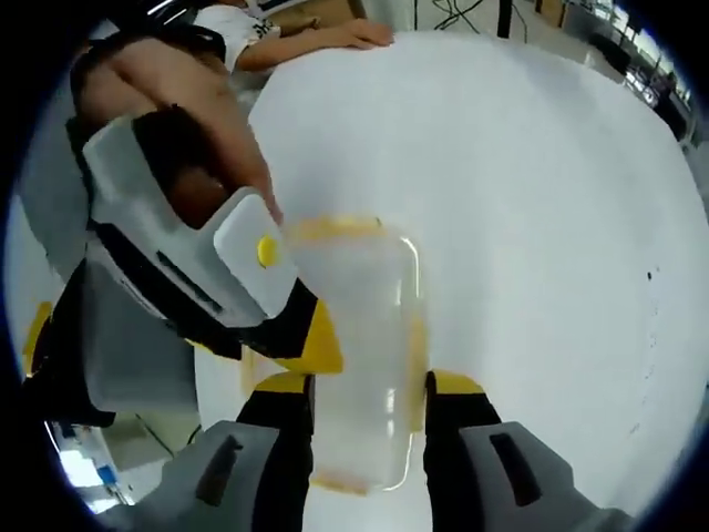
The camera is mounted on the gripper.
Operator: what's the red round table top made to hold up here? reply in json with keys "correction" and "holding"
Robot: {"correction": "the table top is white, not red", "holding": "a clear plastic container"}
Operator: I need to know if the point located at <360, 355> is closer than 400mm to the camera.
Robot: yep
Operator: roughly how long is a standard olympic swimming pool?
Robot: 50 metres
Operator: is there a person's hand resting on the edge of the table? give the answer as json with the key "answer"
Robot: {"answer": "yes"}
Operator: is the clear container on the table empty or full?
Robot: it looks empty
